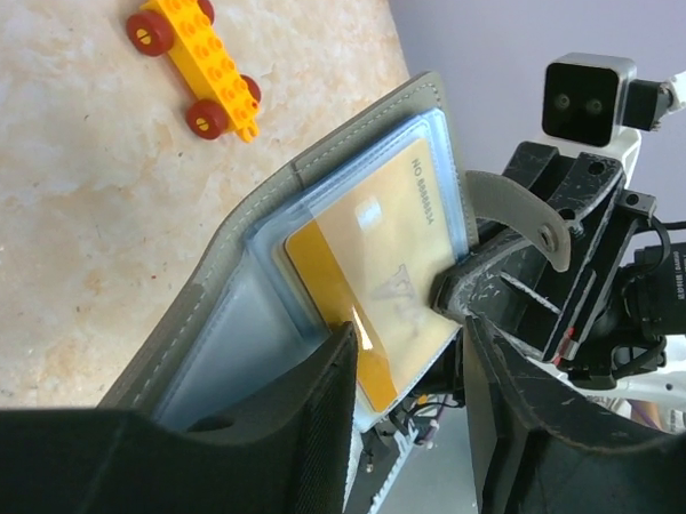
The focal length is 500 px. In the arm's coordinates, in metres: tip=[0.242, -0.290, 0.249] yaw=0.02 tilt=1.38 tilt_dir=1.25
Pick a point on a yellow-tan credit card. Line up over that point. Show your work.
Yellow-tan credit card: pixel (369, 254)
Spot straight below the gripper: (33, 368)
Error right in the picture ≈ -0.013 m (measured parallel to the ground, though from here the point appears right of the landing spot)
Error up in the picture ≈ 0.022 m
Picture right, in the arm's axes = (cos(yaw), sin(yaw)) = (cos(0.02), sin(0.02)) = (1.000, 0.020)
Picture up, in the arm's axes = (-sin(yaw), cos(yaw)) = (-0.020, 1.000)
Move = error right * picture right + error up * picture up = -0.013 * (1.000, 0.020) + 0.022 * (-0.020, 1.000) = (-0.013, 0.022) m
Target = tip + move = (0.242, -0.290) + (-0.013, 0.022) = (0.229, -0.268) m
Distance to move = sqrt((-0.013)^2 + 0.022^2) = 0.026 m
Lined up already (within 0.02 m)? 0.026 >= 0.02, so no
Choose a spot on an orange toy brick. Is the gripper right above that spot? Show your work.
Orange toy brick: pixel (170, 25)
Spot straight below the gripper: (33, 368)
Error right in the picture ≈ 0.017 m
Error up in the picture ≈ 0.225 m
Picture right, in the arm's axes = (cos(yaw), sin(yaw)) = (cos(0.02), sin(0.02)) = (1.000, 0.020)
Picture up, in the arm's axes = (-sin(yaw), cos(yaw)) = (-0.020, 1.000)
Move = error right * picture right + error up * picture up = 0.017 * (1.000, 0.020) + 0.225 * (-0.020, 1.000) = (0.013, 0.225) m
Target = tip + move = (0.242, -0.290) + (0.013, 0.225) = (0.255, -0.065) m
Distance to move = sqrt(0.013^2 + 0.225^2) = 0.225 m
Lined up (within 0.02 m)? 0.225 >= 0.02, so no
